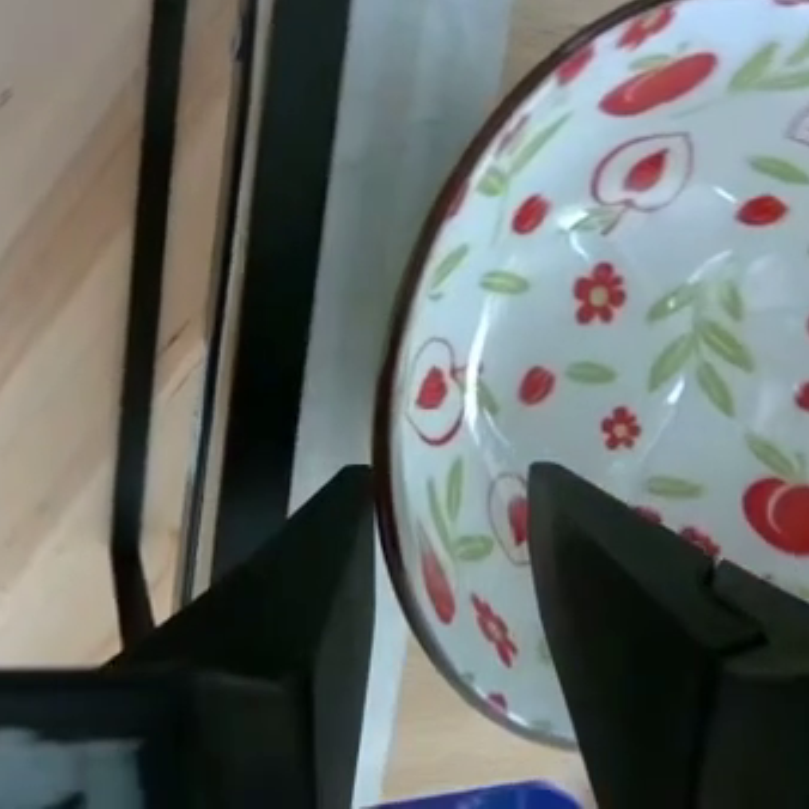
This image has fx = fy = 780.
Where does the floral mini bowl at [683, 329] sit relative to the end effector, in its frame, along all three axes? Right by 4.5 cm; up by 1.3 cm; forward by 4.8 cm
